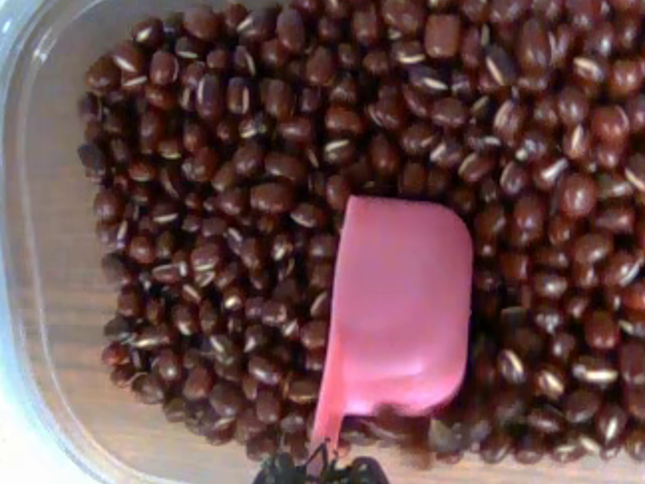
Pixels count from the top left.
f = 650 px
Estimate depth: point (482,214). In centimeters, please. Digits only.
12.1
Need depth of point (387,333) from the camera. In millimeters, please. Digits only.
110
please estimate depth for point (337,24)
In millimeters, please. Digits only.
126
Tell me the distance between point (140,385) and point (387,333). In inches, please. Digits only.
2.6
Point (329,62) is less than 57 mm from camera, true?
No
